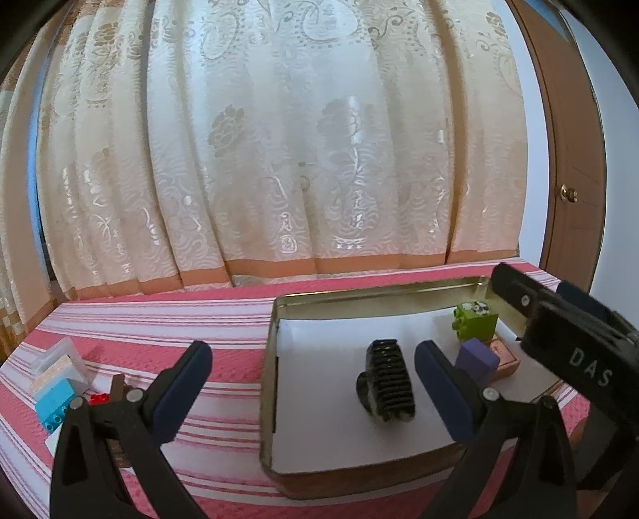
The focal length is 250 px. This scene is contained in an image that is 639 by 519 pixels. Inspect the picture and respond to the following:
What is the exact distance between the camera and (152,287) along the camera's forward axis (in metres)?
0.39

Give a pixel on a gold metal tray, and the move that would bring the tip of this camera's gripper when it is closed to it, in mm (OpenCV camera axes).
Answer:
(359, 293), offset (55, -11, 150)

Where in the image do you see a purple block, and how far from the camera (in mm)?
(477, 359), 158 mm

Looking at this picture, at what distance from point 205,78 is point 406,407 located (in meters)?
0.51

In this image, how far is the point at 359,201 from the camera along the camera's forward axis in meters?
0.38

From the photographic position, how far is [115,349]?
0.24 metres

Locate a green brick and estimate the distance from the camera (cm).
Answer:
[475, 321], 19.5 cm

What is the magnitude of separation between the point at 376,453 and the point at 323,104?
431 mm

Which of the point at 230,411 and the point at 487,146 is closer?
the point at 230,411

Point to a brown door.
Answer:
(575, 159)

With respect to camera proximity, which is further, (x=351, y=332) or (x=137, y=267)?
(x=137, y=267)

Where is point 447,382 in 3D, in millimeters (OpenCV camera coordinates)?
(50, 40, 73)

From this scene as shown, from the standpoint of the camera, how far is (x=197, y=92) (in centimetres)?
29.8

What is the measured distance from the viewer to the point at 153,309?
34.7cm

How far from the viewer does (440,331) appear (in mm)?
254

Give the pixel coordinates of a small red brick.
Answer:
(98, 398)

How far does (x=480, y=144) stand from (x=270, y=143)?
1.246 ft

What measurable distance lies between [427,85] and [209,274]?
509 millimetres

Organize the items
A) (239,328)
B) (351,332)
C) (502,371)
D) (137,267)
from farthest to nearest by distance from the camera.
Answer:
(137,267), (239,328), (351,332), (502,371)

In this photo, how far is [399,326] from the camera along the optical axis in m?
0.27

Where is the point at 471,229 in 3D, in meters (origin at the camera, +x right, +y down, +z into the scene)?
(0.325, -0.090, 0.418)

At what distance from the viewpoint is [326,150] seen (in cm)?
34.8

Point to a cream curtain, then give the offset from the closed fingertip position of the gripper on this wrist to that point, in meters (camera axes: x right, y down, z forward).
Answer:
(279, 139), offset (-0.048, -0.229, 0.186)
